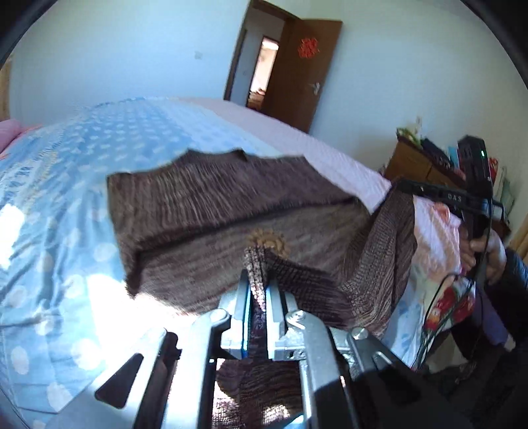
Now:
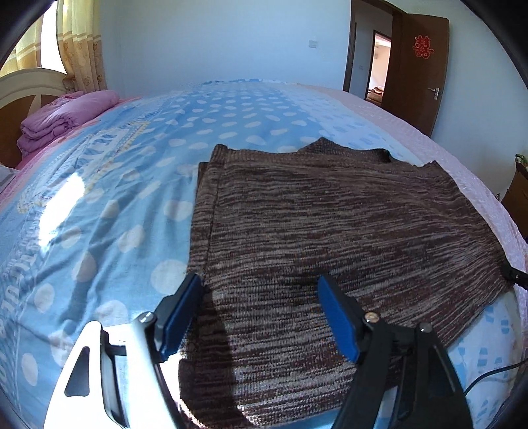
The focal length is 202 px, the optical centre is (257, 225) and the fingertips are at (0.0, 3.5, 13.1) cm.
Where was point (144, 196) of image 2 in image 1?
[72, 210]
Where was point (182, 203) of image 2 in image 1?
[100, 210]
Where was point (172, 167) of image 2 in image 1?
[86, 187]
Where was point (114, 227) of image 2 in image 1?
[58, 234]
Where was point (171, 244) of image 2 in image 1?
[99, 235]
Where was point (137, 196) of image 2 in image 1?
[66, 211]
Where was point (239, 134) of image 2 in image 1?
[129, 155]
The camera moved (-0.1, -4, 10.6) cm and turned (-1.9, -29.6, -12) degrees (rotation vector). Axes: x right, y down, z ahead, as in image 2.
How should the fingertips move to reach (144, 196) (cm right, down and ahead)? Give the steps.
Match in image 1: (72, 210)
Lens distortion: too large to triangulate
Depth by eye ≈ 19.3 cm
Right of the camera ≈ -12.4 cm
Down from the camera ≈ -3.1 cm
Offset = (right, down, depth) - fingertips = (-12.4, -3.1, 19.3) - (0.0, 3.5, 13.1) = (-12.4, -6.6, 6.2) cm
Is that point where the fingertips would close? no
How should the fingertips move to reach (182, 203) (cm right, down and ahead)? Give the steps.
Match in image 1: (100, 210)
Lens distortion: too large to triangulate
Depth by eye ≈ 18.9 cm
Right of the camera ≈ -7.4 cm
Down from the camera ≈ -2.1 cm
Offset = (right, down, depth) - fingertips = (-7.4, -2.1, 18.9) - (0.0, 3.5, 13.1) = (-7.4, -5.6, 5.8) cm
Is that point where the fingertips would close? no
